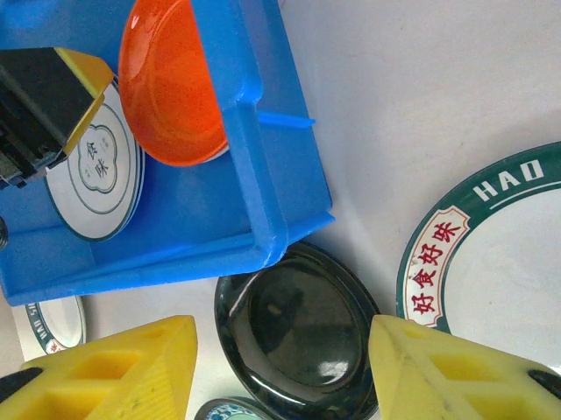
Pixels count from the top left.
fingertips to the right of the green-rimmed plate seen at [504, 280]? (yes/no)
No.

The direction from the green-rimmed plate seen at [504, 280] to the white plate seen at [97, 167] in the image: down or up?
Up.

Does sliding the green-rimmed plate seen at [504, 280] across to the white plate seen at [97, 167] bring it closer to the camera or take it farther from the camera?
Farther.

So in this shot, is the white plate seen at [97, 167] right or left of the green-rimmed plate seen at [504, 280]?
Left.

